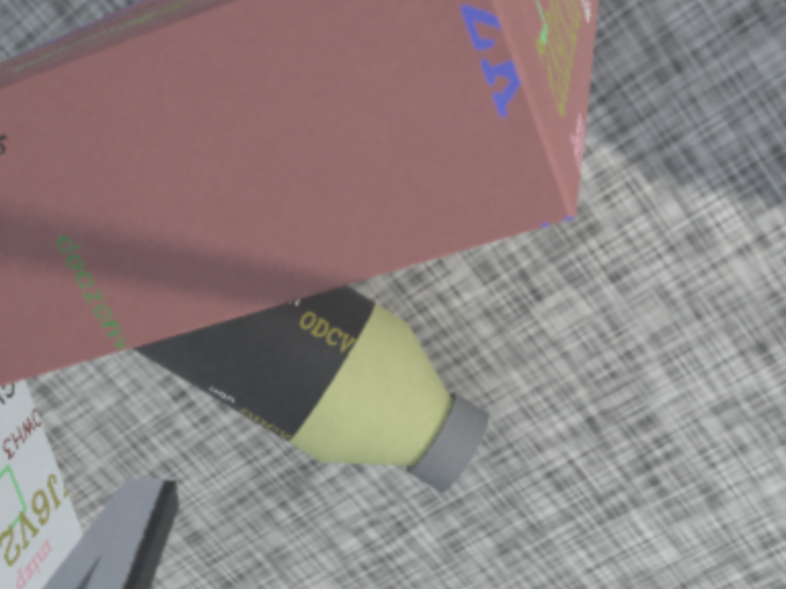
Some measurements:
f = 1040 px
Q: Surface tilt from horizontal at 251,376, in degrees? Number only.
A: 2
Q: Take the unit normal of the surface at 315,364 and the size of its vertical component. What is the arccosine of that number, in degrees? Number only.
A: 32
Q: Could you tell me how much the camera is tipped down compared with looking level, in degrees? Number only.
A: 61
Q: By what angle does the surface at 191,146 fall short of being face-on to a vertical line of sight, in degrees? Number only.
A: 0
